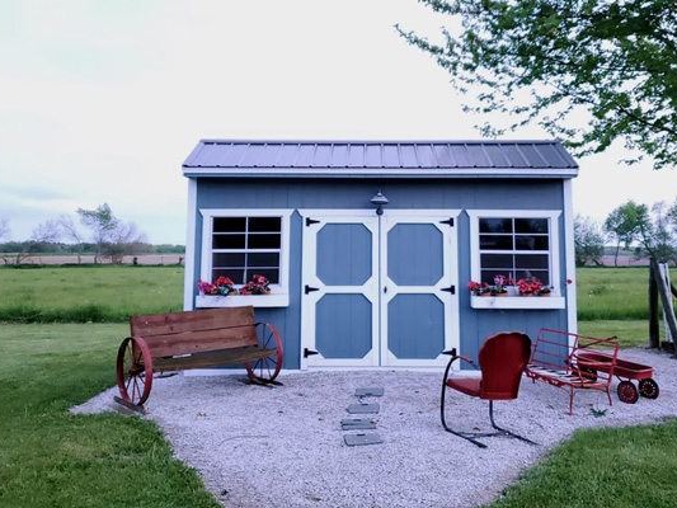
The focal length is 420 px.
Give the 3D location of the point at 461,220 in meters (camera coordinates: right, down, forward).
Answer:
(1.69, -0.46, 5.71)

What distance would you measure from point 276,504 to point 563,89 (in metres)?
8.37

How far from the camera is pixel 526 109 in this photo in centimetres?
849

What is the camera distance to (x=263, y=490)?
2517 millimetres

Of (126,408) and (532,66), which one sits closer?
(126,408)

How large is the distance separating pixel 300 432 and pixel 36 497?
1805 mm

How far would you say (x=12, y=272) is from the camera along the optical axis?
66.3 feet

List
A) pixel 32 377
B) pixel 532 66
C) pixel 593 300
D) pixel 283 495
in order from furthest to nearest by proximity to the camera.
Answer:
pixel 593 300 > pixel 532 66 > pixel 32 377 > pixel 283 495

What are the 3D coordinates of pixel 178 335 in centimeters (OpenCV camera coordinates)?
(-178, 91, 466)

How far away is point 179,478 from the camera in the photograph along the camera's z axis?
262 cm

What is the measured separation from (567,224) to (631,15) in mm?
3500

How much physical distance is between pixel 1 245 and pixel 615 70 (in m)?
28.6

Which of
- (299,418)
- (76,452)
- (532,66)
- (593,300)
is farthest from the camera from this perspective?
(593,300)

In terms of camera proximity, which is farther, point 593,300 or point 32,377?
point 593,300

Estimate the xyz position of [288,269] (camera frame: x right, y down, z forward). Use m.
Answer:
(-0.67, 0.22, 5.68)

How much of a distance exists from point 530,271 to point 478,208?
3.65 feet

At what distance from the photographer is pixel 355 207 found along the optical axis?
19.0ft

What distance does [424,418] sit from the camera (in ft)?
12.6

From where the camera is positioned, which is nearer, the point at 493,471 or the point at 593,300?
the point at 493,471

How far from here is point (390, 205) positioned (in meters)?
5.78

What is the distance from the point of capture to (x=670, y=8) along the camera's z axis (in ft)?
21.8

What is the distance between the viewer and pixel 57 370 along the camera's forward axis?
586 cm

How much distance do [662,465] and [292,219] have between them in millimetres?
4512
